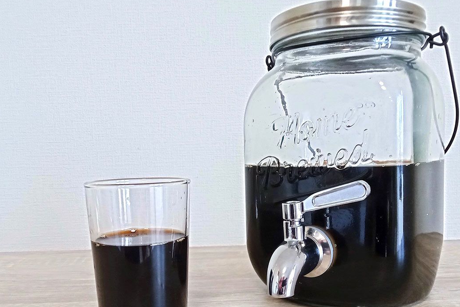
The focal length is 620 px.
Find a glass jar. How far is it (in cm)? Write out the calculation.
Position in the image: (345, 141)
Edges: (342, 306), (350, 1)
Apparent size = √((350 - 342)² + (306 - 1)²) = 305 px
Actual size ≈ 24.5 cm
Depth = focal length · actual size / apparent size = 620 · 24.5 / 305 = 49.8 cm
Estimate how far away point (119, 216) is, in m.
0.457
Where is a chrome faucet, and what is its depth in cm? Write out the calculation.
Position in the image: (307, 238)
Edges: (271, 295), (358, 180)
Apparent size = √((358 - 271)² + (295 - 180)²) = 144 px
Actual size ≈ 11.1 cm
Depth = focal length · actual size / apparent size = 620 · 11.1 / 144 = 47.8 cm
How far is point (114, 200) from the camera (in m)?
0.455
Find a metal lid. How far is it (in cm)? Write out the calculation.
Position in the image: (347, 16)
Edges: (272, 21), (424, 10)
Apparent size = √((424 - 272)² + (21 - 10)²) = 152 px
Actual size ≈ 12.0 cm
Depth = focal length · actual size / apparent size = 620 · 12.0 / 152 = 48.9 cm
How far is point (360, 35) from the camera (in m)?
0.486
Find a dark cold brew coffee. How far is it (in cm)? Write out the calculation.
Position in the image: (356, 230)
Edges: (247, 210), (440, 246)
Apparent size = √((440 - 247)² + (246 - 210)²) = 196 px
Actual size ≈ 15.6 cm
Depth = focal length · actual size / apparent size = 620 · 15.6 / 196 = 49.3 cm
